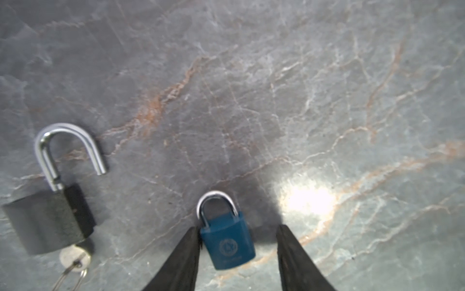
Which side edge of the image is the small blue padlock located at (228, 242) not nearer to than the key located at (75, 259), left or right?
left
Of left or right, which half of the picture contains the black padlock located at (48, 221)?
left
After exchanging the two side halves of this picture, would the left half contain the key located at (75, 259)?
no
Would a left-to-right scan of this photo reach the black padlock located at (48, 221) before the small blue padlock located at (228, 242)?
yes
